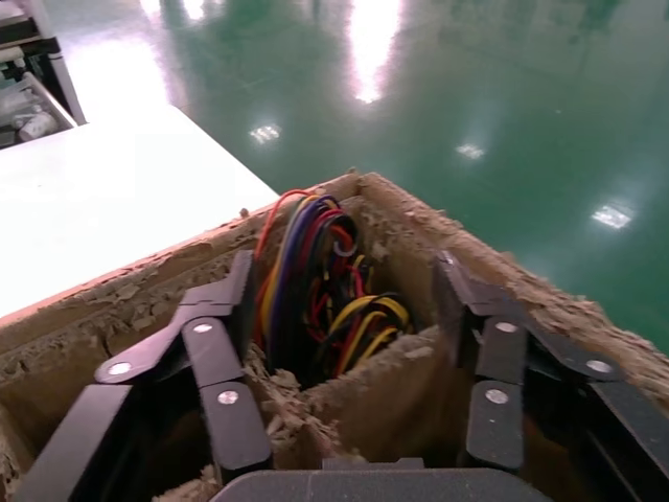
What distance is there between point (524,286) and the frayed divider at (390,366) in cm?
6.5cm
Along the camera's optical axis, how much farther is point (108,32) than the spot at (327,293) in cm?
262.6cm
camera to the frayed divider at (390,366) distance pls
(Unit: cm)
18.8cm
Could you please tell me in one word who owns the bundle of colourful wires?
Unknown
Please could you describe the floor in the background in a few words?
A shiny green floor
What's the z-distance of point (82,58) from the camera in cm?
257.1cm
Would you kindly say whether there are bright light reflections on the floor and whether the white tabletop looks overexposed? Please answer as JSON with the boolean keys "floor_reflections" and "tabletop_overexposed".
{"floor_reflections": true, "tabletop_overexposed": true}
